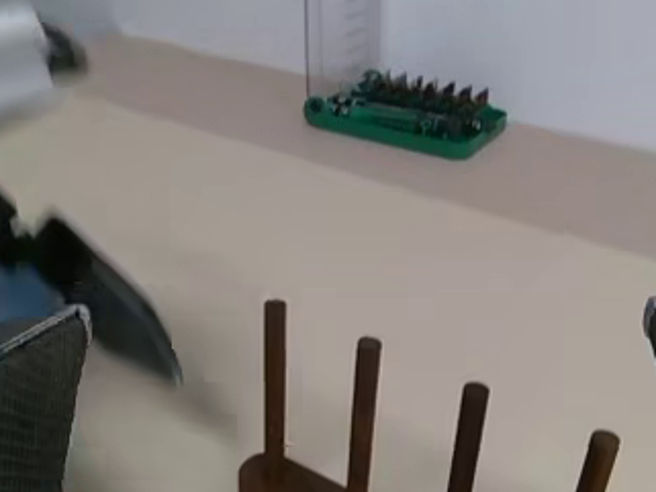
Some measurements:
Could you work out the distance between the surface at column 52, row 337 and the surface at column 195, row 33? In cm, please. 84.6 cm.
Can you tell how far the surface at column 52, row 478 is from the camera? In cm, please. 8.6 cm.
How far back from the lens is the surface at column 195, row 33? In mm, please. 892 mm.
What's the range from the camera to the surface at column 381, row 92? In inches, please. 28.5 in.
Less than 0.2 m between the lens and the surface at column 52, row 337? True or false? True.
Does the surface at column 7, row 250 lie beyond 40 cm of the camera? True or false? False.
